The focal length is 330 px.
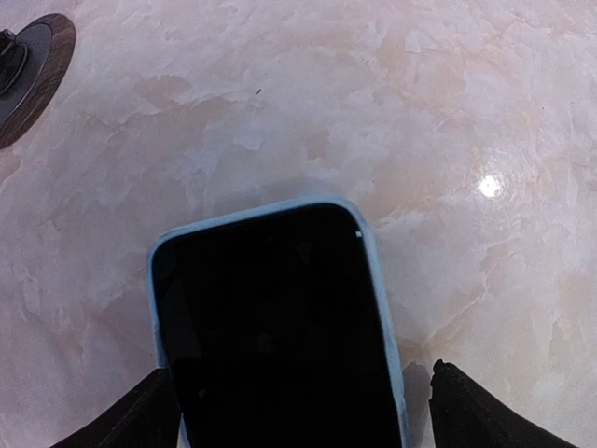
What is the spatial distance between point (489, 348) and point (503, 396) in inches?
0.86

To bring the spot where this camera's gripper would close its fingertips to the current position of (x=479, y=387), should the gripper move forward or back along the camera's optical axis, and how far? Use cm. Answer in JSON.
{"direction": "back", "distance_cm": 2.2}

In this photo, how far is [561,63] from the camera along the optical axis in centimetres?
11.1

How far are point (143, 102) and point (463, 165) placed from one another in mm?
131

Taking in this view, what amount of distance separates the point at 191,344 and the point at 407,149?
101 mm

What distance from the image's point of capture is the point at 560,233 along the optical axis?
0.333ft

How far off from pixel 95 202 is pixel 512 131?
0.17 metres

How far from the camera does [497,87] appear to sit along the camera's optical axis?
0.11m

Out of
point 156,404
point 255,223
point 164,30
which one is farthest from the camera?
point 164,30

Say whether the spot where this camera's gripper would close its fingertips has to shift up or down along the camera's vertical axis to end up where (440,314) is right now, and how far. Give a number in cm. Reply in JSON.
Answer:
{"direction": "up", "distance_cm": 2.0}

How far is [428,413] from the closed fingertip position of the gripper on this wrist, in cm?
4.8

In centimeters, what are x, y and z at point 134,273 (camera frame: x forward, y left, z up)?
(11.4, 6.3, -1.8)

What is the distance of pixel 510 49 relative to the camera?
0.374 ft

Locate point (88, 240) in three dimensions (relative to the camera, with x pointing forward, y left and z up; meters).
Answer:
(0.118, 0.088, -0.007)

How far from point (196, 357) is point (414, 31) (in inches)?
6.02

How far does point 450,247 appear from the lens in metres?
0.10

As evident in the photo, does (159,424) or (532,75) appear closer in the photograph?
(159,424)

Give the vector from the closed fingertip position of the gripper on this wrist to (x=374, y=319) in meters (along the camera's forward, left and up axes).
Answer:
(0.001, -0.021, 0.022)

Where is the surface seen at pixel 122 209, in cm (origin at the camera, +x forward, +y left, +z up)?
(11.8, 7.0, 0.6)

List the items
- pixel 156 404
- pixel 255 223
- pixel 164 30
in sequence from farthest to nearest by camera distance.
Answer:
1. pixel 164 30
2. pixel 255 223
3. pixel 156 404

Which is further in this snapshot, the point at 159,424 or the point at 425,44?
the point at 425,44

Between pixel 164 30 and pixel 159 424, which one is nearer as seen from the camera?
pixel 159 424

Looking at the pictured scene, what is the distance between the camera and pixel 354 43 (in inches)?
4.71

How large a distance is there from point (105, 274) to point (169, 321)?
0.04 metres

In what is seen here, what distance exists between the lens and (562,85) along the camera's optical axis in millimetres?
110

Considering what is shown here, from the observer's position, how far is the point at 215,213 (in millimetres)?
114

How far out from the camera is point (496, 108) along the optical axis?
11.1cm
